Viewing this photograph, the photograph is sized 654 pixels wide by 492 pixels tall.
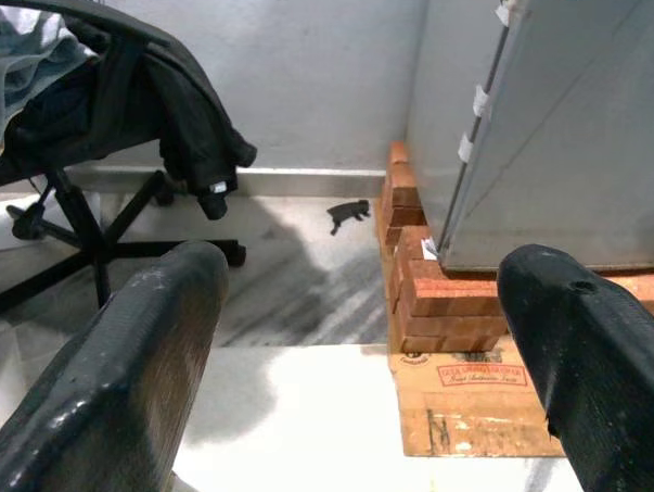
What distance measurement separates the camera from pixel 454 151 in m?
0.714

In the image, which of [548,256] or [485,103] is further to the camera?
[485,103]

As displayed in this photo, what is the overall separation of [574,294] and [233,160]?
0.699 m

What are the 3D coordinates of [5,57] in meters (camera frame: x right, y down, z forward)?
(-0.330, -0.194, 0.462)

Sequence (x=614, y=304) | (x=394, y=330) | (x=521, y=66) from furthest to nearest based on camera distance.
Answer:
(x=394, y=330)
(x=521, y=66)
(x=614, y=304)

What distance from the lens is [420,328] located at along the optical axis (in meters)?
0.847

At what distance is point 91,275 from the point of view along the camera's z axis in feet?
3.314

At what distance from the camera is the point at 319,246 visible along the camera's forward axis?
1.108 m

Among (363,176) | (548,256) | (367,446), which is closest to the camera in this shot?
(548,256)

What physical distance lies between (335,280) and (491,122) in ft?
1.829

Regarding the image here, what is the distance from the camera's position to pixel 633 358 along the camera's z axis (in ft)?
0.198

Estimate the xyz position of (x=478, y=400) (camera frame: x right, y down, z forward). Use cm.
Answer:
(29.3, 29.8, 85.0)

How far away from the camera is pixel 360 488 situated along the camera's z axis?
29.40 inches

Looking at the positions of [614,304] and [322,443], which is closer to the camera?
[614,304]

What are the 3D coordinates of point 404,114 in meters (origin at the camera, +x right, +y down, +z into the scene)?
(0.189, -0.322, 1.081)

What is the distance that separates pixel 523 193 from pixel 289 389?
0.549m

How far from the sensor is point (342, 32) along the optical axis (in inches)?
36.99

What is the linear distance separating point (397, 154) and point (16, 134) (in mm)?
769

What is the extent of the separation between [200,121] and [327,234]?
22.34 inches

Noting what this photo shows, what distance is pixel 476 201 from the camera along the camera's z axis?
2.191 ft

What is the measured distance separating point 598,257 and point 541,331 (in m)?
0.826

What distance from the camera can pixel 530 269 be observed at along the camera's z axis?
9.0 centimetres

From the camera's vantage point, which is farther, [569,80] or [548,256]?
[569,80]
